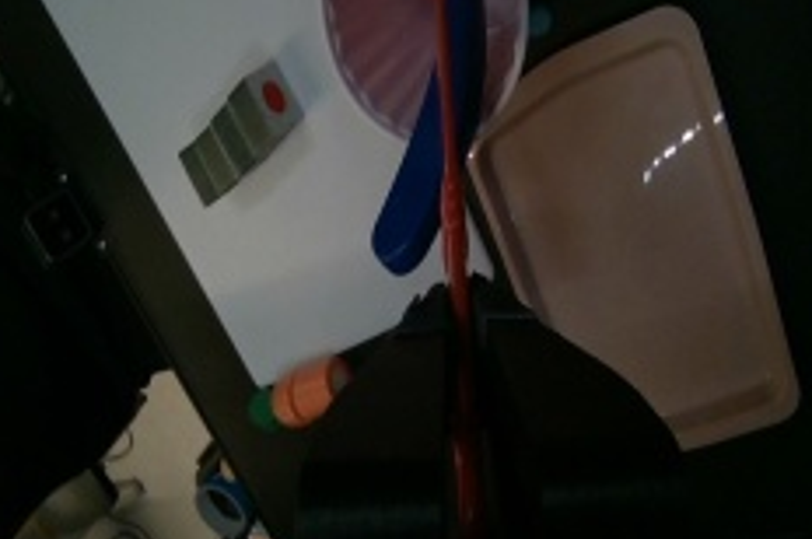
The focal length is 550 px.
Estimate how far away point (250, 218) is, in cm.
46.3
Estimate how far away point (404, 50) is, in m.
0.30
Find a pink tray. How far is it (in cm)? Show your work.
Location: (649, 218)
Endpoints: (513, 279), (750, 206)
Size in the image = √((750 − 513)² + (279 − 206)²) = 248 px
Real size ≈ 15.0 cm
Distance from the camera = focal length × real size ÷ size in the image = 550 × 15.0 ÷ 248 = 33.3 cm
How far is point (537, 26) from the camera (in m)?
0.33
